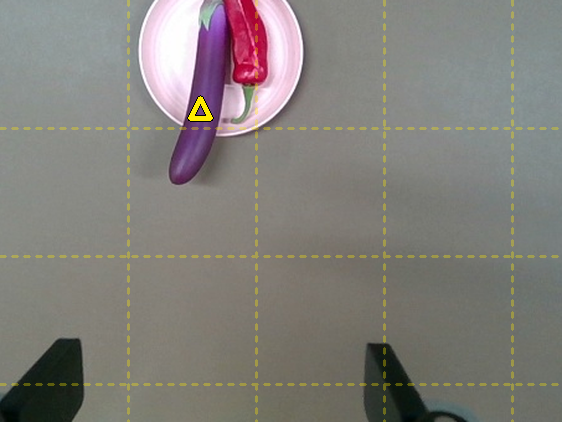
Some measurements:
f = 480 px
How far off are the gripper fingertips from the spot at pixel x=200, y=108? 0.424 meters
